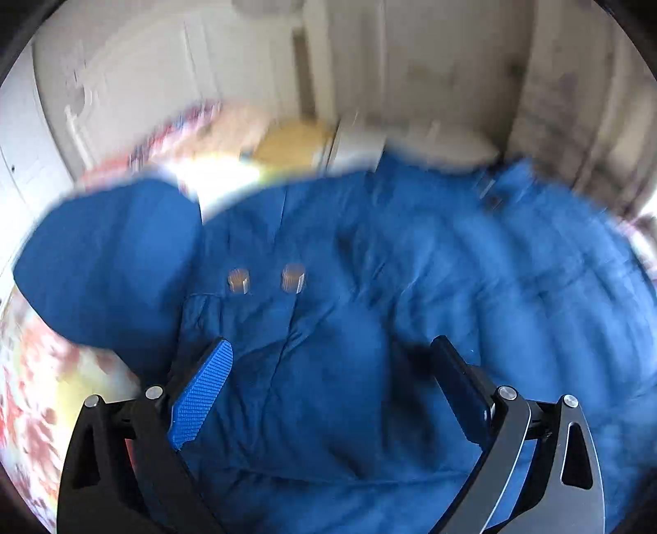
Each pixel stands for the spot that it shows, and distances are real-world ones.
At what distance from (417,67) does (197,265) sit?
0.895m

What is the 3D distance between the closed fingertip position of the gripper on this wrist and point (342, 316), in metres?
0.016

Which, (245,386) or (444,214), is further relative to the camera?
(444,214)

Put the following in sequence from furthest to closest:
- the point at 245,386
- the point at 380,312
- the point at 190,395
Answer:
1. the point at 380,312
2. the point at 245,386
3. the point at 190,395

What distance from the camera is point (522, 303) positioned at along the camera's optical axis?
0.382ft

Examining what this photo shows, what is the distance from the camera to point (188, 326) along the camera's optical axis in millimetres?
116

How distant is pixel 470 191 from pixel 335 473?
0.220 meters

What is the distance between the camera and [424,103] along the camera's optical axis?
69.9cm

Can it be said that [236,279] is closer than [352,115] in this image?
Yes

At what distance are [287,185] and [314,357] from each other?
14.0 centimetres

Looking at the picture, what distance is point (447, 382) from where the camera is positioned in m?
0.087

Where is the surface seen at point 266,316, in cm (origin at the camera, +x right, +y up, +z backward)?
(-3.2, -2.2, -12.5)

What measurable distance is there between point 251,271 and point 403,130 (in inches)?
29.25

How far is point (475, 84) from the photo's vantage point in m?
0.596

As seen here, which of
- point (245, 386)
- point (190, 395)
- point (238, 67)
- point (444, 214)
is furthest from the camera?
point (238, 67)

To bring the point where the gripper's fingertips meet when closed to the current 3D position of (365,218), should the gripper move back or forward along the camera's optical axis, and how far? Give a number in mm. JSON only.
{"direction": "forward", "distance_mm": 36}

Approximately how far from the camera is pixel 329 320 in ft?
0.404

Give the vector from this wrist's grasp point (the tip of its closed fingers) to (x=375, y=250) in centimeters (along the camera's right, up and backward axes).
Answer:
(2.7, 4.7, -1.6)

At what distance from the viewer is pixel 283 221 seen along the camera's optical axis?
0.171m

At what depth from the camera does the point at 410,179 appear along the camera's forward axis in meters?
0.198

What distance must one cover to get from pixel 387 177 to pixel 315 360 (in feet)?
0.523

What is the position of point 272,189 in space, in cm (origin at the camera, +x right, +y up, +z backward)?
(-4.5, 6.6, -19.2)

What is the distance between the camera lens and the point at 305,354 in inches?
4.43

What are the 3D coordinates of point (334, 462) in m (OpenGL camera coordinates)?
(0.002, -0.078, -0.082)

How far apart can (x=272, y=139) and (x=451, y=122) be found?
638 millimetres

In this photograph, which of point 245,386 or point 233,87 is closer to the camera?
point 245,386

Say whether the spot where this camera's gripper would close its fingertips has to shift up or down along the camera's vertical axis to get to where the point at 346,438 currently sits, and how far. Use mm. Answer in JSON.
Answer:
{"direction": "down", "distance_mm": 34}
